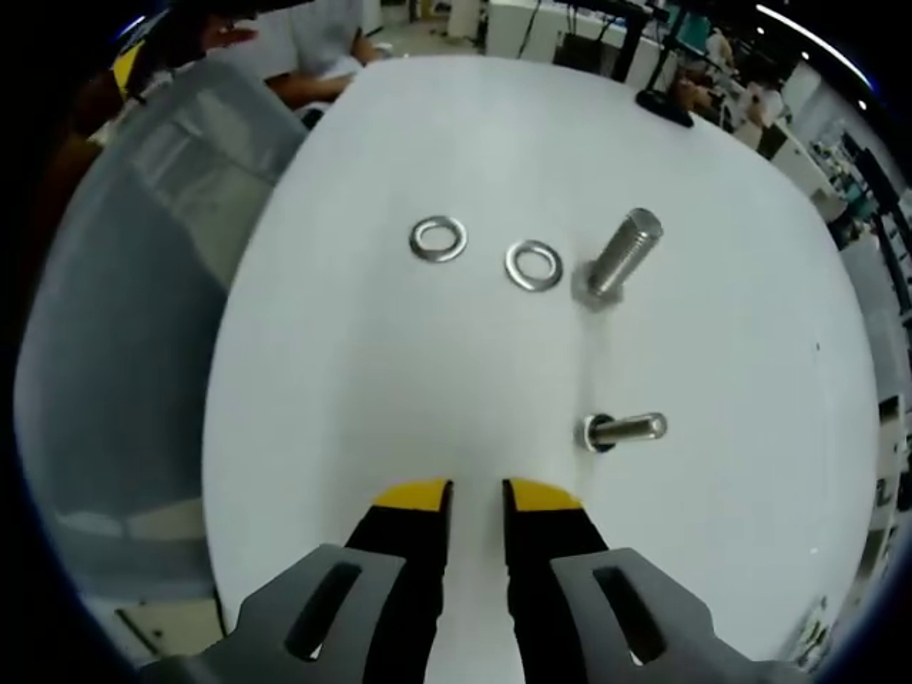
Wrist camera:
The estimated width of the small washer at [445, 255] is 0.035 meters.
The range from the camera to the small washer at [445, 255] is 0.174 meters.
